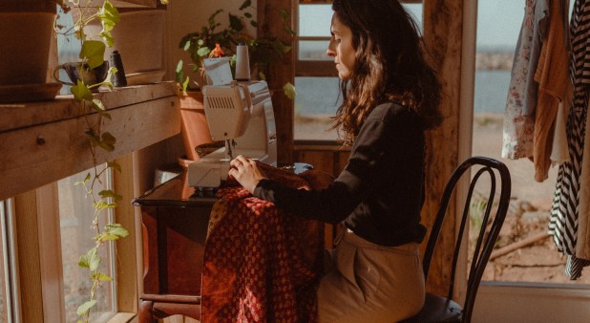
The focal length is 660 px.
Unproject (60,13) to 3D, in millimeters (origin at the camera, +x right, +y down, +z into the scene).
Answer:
(-744, -468, 2107)

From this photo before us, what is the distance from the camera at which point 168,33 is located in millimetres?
2963

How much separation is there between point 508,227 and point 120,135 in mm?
3258

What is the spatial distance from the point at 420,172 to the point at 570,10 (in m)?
1.76

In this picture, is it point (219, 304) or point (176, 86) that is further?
point (176, 86)

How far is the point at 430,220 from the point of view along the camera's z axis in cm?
314

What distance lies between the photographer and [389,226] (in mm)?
1744

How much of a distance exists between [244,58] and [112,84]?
485mm

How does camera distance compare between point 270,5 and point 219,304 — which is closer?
point 219,304

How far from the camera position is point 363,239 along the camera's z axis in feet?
5.82

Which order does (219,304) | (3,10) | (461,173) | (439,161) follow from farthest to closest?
(439,161)
(461,173)
(219,304)
(3,10)

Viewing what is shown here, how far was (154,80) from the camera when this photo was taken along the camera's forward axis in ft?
8.10

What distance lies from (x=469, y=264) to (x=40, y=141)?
2.70 metres

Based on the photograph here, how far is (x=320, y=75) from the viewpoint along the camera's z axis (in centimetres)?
311

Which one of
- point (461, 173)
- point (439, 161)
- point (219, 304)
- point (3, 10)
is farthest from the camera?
point (439, 161)

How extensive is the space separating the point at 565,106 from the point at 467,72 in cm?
46

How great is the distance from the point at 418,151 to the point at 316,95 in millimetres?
1720

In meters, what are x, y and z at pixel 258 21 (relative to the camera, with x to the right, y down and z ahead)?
(-0.17, -0.63, 3.01)

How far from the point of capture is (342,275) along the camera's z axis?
70.5 inches

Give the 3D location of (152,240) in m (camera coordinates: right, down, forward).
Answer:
(-0.43, 0.24, 2.00)

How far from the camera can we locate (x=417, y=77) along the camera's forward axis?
5.85 feet

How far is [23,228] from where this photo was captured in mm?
1924

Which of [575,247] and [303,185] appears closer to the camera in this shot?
[303,185]
